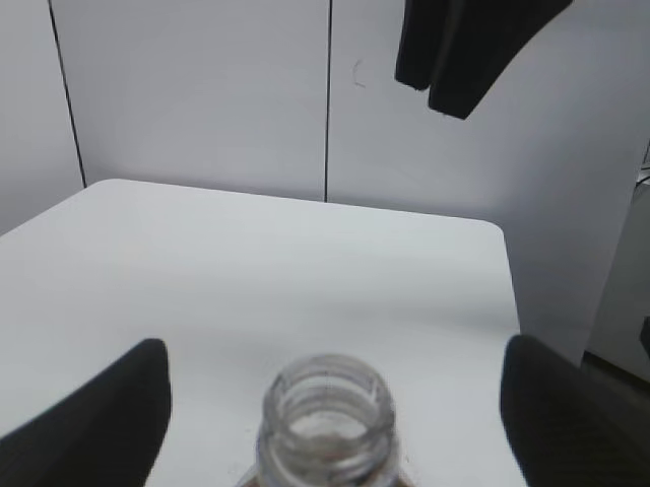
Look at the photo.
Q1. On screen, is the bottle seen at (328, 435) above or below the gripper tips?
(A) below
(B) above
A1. A

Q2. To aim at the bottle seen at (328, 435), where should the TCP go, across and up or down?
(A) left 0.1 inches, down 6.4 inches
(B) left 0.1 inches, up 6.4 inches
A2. A

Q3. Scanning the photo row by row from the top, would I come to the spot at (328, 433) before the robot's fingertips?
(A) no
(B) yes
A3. A

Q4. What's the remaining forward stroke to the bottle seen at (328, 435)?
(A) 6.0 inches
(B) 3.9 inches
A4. A

